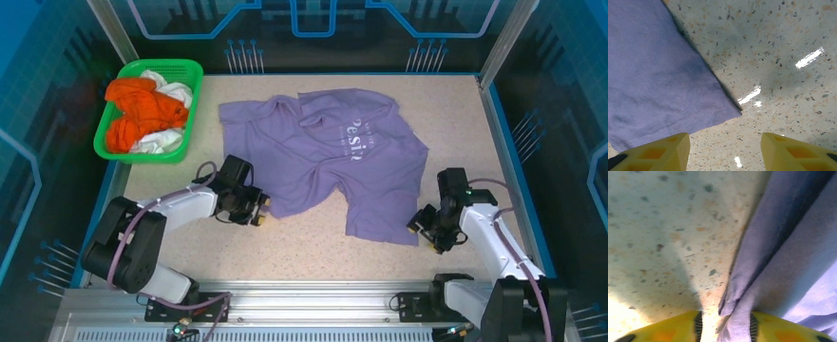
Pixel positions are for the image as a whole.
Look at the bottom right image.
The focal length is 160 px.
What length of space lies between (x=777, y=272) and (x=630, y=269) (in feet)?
0.208

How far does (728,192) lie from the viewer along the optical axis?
0.052m

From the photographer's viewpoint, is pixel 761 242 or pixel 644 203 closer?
pixel 644 203

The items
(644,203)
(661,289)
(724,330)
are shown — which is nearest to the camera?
(644,203)

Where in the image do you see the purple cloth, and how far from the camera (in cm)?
[735,325], 10.3 cm

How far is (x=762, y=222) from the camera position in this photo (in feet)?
0.209

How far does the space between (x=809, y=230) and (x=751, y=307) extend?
5.2 cm

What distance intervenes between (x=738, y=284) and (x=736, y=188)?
50mm

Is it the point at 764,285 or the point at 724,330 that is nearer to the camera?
the point at 764,285

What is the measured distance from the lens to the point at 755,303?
0.089 metres

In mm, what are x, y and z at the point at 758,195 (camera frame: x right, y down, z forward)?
(13, -22, 57)

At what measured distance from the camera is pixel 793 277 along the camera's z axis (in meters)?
0.075

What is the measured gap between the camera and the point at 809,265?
70 mm

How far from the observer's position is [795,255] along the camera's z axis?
0.070 m

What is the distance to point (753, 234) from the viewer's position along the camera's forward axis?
0.219 feet

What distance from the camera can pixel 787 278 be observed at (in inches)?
3.02

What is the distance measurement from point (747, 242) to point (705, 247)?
1.9cm

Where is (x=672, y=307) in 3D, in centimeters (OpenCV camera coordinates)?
(-2.6, 2.7, 8.1)
